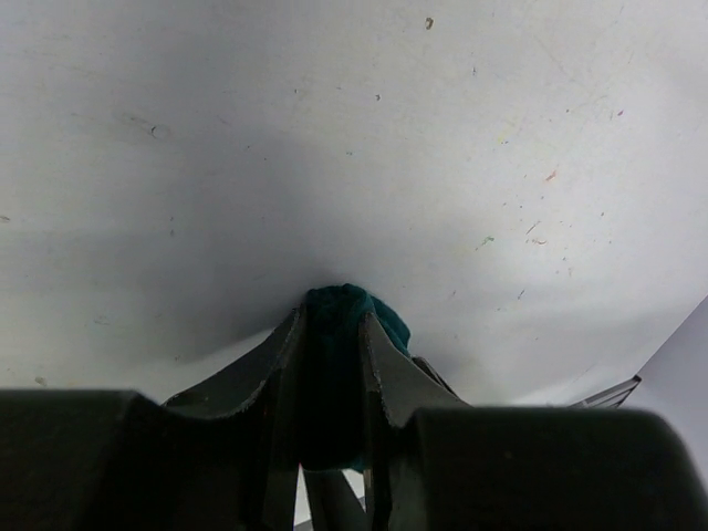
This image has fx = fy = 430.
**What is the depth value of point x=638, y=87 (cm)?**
Point x=638, y=87 sits about 18.4 cm away.

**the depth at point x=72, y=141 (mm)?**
Point x=72, y=141 sits about 88 mm away.

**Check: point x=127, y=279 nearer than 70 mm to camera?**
No.

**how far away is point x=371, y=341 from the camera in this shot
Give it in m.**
Looks like 0.113 m.

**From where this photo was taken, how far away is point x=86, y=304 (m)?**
About 0.111 m.

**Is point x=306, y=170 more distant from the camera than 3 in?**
Yes.

